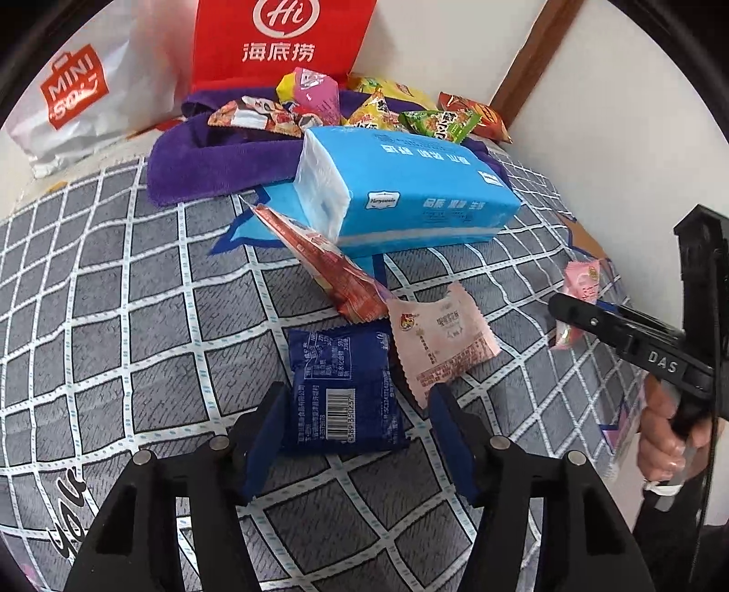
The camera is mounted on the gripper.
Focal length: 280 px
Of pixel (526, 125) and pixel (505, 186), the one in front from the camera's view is pixel (505, 186).
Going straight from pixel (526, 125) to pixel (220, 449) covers 825 mm.
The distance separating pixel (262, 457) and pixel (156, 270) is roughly 131 mm.
